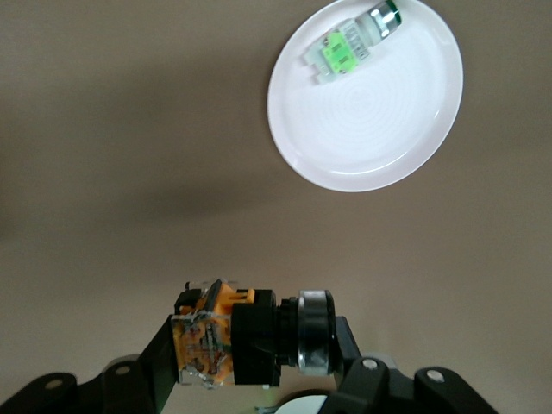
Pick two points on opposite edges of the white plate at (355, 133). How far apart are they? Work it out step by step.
True size ≈ 18.4 cm
Opposite edges: (268, 95), (461, 95)
Apparent size = 461 - 268 = 193 px
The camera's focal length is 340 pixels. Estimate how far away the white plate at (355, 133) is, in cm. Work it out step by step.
Depth = focal length * true size / apparent size = 340 * 18.4 / 193 = 32.4 cm
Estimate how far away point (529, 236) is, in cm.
42.3
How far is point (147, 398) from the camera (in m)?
0.090
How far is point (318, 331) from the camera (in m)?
0.133
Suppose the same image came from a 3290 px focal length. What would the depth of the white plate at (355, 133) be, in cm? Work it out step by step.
Depth = focal length * true size / apparent size = 3290 * 18.4 / 193 = 313.7 cm
